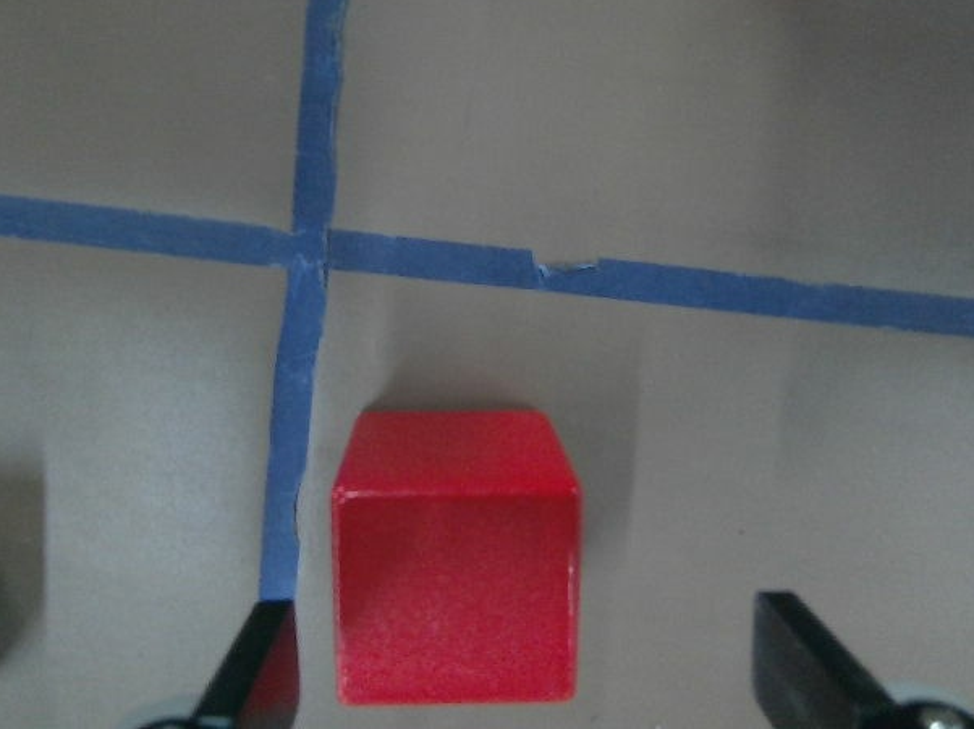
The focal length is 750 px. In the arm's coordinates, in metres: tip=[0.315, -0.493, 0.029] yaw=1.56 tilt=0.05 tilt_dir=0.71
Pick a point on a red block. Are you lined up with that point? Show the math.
Red block: at (455, 503)
Going straight down, the gripper lands at: (519, 611)
Gap right in the picture ≈ -0.013 m
Gap up in the picture ≈ 0.028 m
Picture right, in the arm's axes = (cos(yaw), sin(yaw)) = (cos(1.56), sin(1.56)) = (0.011, 1.000)
Picture up, in the arm's axes = (-sin(yaw), cos(yaw)) = (-1.000, 0.011)
Move = gap right × picture right + gap up × picture up = -0.013 × (0.011, 1.000) + 0.028 × (-1.000, 0.011) = (-0.028, -0.013) m
Goal = tip + move = (0.315, -0.493) + (-0.028, -0.013) = (0.287, -0.506) m
Length of the move = √((-0.028)² + (-0.013)²) = 0.031 m
Lined up (within 0.02 m)? 0.031 ≥ 0.02, so no
